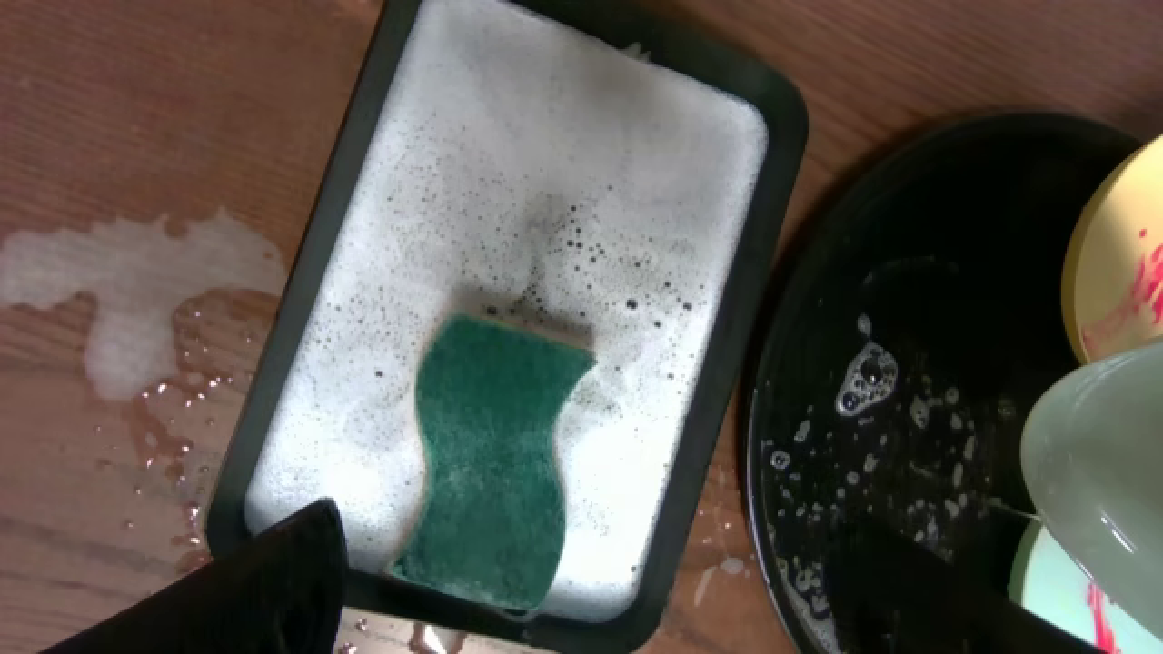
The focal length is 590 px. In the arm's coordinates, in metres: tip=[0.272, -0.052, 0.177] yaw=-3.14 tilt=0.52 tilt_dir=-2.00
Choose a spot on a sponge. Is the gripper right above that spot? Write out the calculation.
Sponge: at (495, 453)
Going straight down, the gripper lands at: (494, 412)
Gap right in the picture ≈ 0.000 m
Gap up in the picture ≈ -0.017 m
Picture right, in the arm's axes = (cos(yaw), sin(yaw)) = (cos(-3.14), sin(-3.14)) = (-1.000, -0.002)
Picture up, in the arm's axes = (-sin(yaw), cos(yaw)) = (0.002, -1.000)
Move = gap right × picture right + gap up × picture up = 0.000 × (-1.000, -0.002) + (-0.017) × (0.002, -1.000) = (0.000, 0.017) m
New position = tip + move = (0.272, -0.052) + (0.000, 0.017) = (0.272, -0.035) m
Distance to move = √(0.000² + 0.017²) = 0.017 m
Lined up (within 0.02 m)? 0.017 < 0.02, so yes
